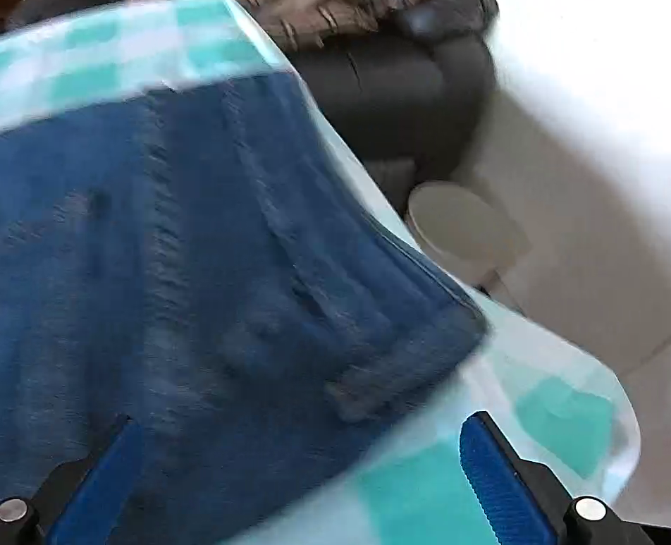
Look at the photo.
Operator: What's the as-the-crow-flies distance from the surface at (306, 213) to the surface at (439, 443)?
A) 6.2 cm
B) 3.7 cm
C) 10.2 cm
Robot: C
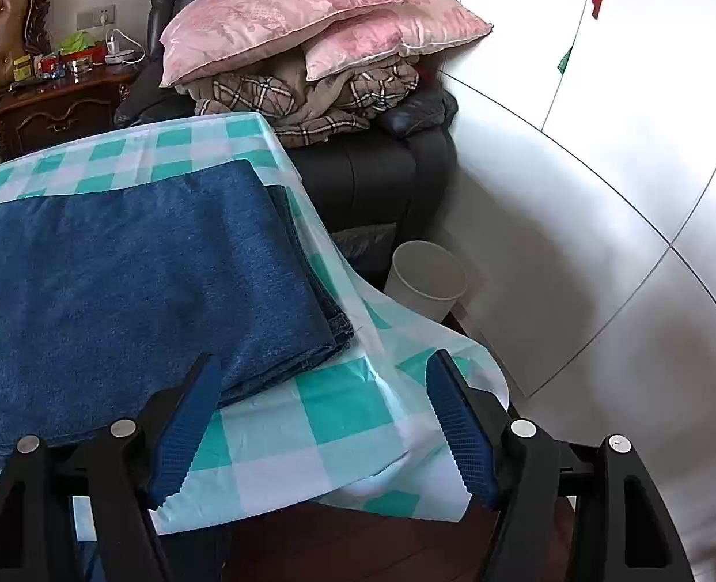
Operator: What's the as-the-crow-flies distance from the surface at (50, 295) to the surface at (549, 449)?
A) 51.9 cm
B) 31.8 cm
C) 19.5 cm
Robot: B
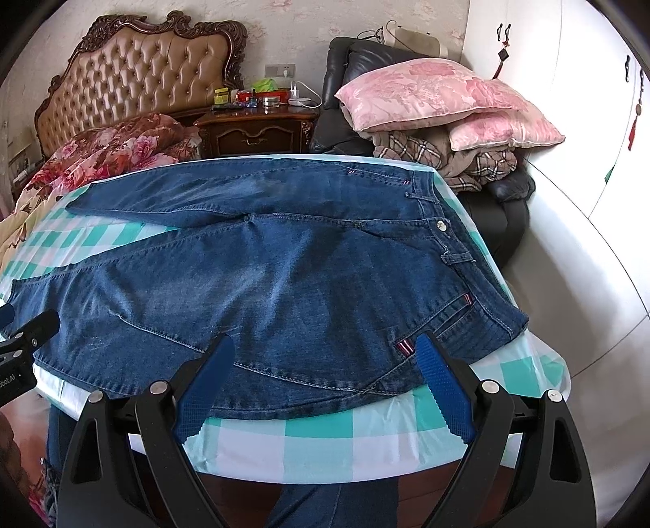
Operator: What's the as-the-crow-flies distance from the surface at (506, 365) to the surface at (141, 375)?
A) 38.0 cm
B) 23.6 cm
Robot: A
